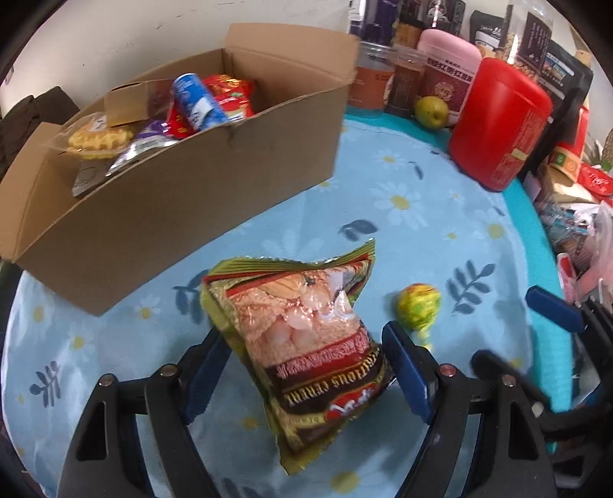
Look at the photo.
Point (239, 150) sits one hundred nine millimetres from the camera.
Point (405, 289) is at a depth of one hundred thirty-one millimetres.
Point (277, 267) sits eighty-four millimetres from the camera.
